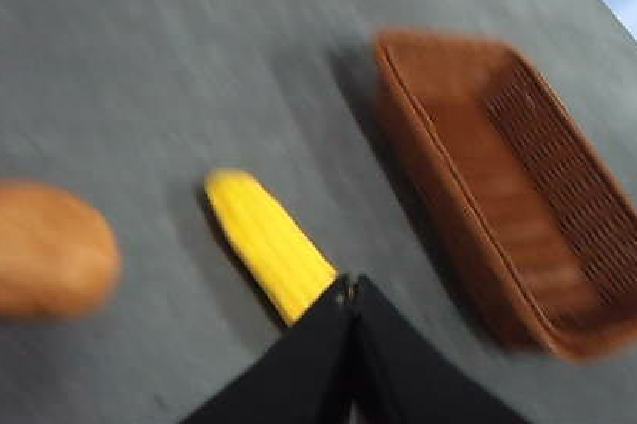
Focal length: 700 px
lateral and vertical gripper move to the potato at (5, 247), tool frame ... left by 14.9 cm, then down by 7.1 cm
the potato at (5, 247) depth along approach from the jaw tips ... 15.7 cm
